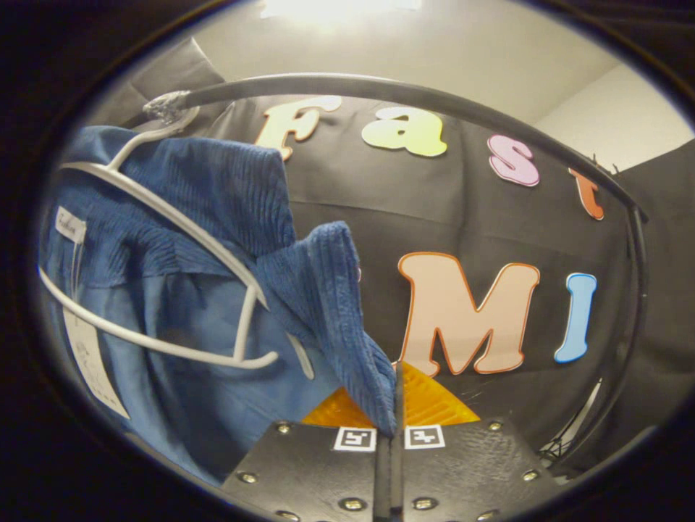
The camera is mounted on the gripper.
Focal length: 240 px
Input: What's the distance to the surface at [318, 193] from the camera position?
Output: ~49.8 centimetres
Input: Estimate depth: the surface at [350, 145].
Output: ~53.1 centimetres
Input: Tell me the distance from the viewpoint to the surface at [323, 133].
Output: ~54.9 centimetres
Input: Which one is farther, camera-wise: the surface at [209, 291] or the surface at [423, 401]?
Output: the surface at [209, 291]
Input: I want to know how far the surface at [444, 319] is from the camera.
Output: ~40.7 centimetres
